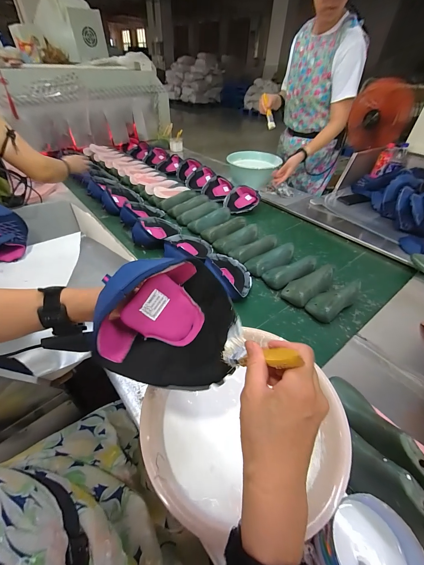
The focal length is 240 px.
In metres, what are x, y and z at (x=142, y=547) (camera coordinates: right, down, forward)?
(-0.102, 0.392, 0.328)

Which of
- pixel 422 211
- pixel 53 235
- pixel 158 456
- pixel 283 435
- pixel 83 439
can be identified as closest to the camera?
pixel 283 435

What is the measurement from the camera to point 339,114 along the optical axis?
1146 millimetres

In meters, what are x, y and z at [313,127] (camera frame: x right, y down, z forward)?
(0.525, -0.792, 1.298)

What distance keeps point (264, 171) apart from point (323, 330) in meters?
1.01

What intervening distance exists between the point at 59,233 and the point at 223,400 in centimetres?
85.3

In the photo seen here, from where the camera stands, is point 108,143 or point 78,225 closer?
point 78,225

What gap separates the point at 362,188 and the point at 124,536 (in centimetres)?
167.8

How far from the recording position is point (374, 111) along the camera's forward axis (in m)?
1.85

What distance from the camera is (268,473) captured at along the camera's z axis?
17.9 centimetres

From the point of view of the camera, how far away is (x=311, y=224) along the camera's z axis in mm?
1158

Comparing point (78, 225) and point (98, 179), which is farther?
point (98, 179)

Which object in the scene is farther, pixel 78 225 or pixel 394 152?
pixel 394 152

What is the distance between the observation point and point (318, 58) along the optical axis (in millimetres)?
1135

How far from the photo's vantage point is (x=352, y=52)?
41.35 inches

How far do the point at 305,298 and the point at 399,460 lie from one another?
1.433 feet

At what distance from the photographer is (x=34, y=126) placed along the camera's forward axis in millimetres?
1611

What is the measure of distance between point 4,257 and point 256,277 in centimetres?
84.8

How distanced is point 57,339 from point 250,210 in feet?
3.47

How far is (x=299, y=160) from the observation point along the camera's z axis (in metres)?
1.21

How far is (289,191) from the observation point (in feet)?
4.71

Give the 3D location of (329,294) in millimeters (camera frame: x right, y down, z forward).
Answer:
(354, 43, 724)

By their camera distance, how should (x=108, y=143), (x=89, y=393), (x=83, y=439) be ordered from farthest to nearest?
(x=108, y=143) → (x=89, y=393) → (x=83, y=439)
